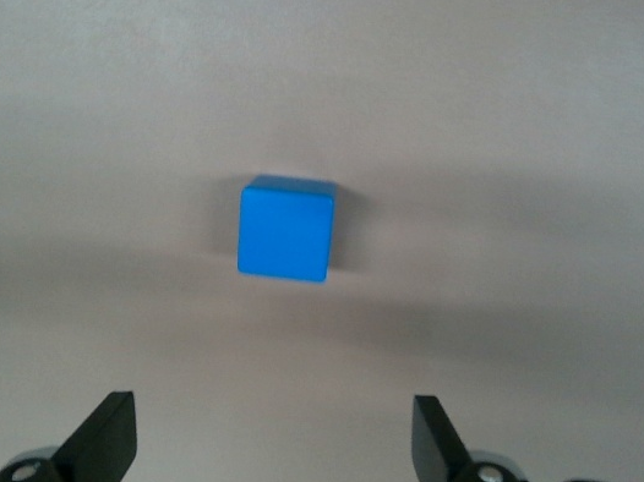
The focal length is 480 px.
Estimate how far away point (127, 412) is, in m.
0.144
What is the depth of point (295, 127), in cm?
28.9
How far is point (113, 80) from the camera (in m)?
0.286
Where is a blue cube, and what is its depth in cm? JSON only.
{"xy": [285, 229], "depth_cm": 25.5}
